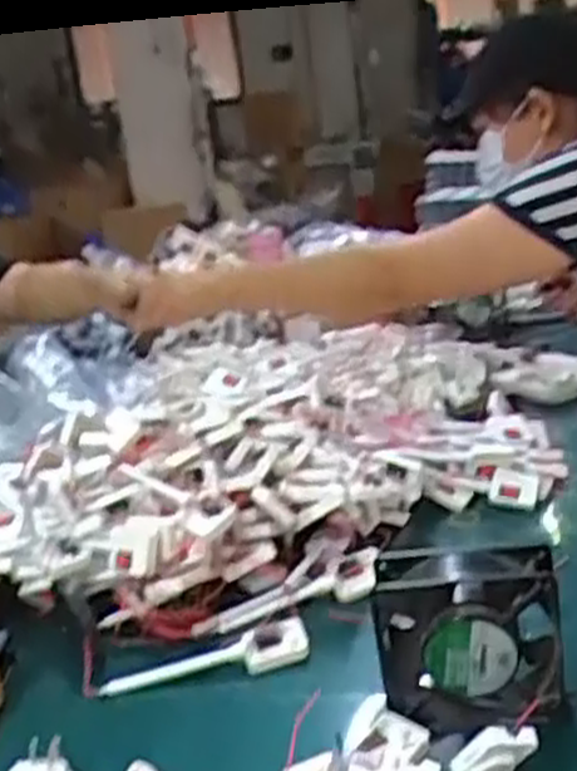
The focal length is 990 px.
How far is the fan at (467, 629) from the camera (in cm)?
64.8
